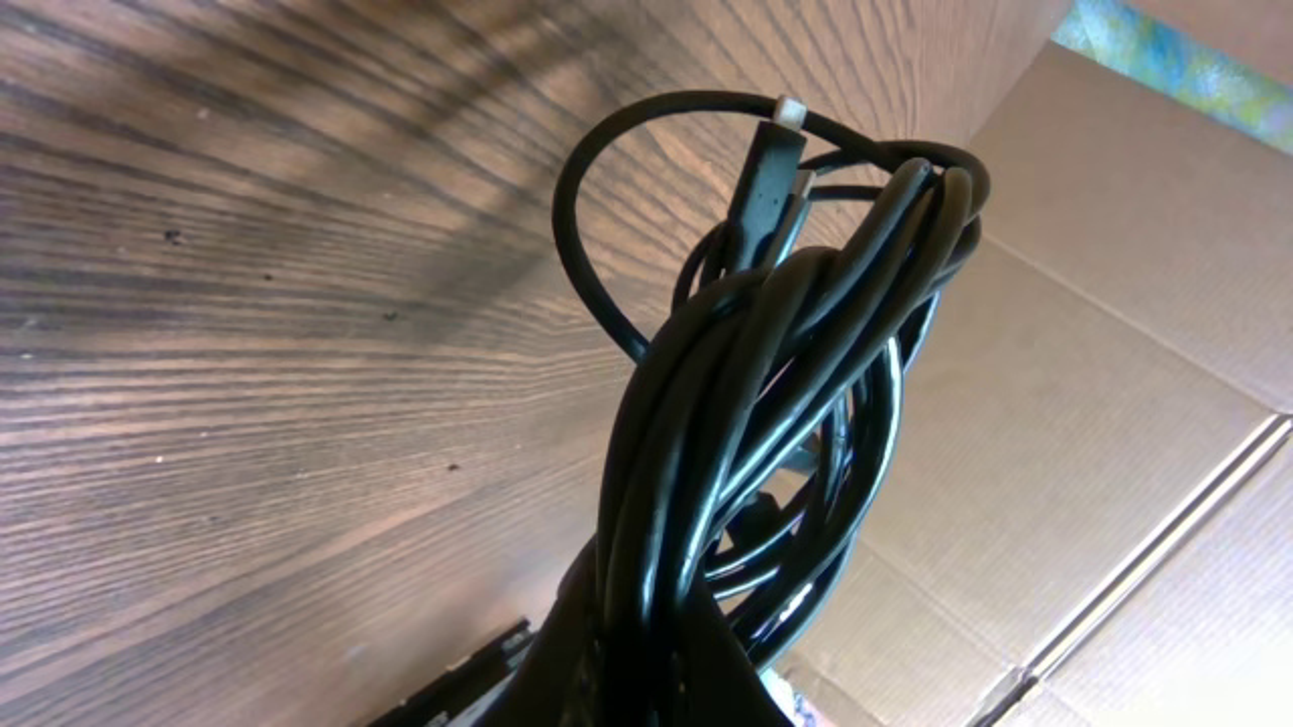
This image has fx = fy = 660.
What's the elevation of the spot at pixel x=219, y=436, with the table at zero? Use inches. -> about 0.0 inches
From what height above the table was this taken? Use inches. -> about 4.0 inches
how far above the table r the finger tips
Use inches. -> about 3.7 inches
